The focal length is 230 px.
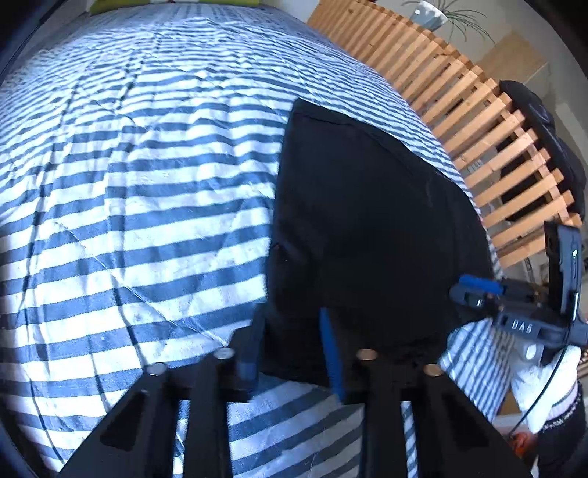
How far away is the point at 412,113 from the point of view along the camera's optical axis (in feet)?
1.556

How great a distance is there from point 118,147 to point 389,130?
388 mm

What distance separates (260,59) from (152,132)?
23.8cm

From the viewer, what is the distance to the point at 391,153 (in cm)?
24.7

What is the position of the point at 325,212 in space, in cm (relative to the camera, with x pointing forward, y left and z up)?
(17.0, -2.4, 2.9)

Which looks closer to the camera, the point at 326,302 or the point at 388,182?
the point at 326,302

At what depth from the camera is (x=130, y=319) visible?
9.3 cm

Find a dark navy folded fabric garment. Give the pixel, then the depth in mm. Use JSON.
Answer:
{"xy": [371, 228], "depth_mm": 186}

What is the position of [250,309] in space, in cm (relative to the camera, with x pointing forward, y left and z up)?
(12.5, 2.4, -3.4)

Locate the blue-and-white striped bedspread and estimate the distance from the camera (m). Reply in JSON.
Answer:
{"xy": [140, 191], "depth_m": 0.120}

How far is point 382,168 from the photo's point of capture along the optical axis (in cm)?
22.6

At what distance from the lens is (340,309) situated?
14.7 centimetres

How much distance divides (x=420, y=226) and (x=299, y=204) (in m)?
0.147

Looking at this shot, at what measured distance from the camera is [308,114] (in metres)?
0.215

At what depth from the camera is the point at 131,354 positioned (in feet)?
0.283

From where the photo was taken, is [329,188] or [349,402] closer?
[349,402]

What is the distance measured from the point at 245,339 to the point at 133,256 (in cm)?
8.0

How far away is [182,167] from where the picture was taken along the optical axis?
14.0 centimetres
